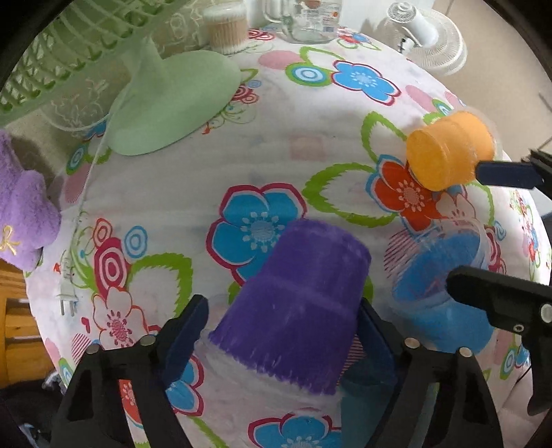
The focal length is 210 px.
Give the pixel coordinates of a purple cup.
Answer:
[293, 307]

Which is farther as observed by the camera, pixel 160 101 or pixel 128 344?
pixel 160 101

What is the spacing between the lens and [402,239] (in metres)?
0.142

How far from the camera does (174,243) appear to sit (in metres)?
0.145

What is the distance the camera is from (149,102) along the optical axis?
0.152m

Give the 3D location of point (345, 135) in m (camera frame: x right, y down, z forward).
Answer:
(0.059, -0.092, 0.163)

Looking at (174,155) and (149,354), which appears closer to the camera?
(149,354)

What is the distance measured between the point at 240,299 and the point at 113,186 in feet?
0.586

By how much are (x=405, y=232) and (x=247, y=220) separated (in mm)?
121

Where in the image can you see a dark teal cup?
(365,413)

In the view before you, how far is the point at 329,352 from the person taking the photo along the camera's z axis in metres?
0.076

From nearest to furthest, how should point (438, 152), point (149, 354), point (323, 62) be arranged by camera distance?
point (149, 354), point (438, 152), point (323, 62)

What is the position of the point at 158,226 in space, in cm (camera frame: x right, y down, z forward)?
(-9.3, -1.0, 14.7)

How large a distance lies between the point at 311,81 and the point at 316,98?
1.31 inches

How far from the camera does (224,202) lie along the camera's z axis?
0.150m

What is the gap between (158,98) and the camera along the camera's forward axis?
15.3 centimetres

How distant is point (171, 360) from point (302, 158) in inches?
6.15

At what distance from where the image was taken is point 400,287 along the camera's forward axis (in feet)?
0.428

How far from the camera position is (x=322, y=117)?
167mm
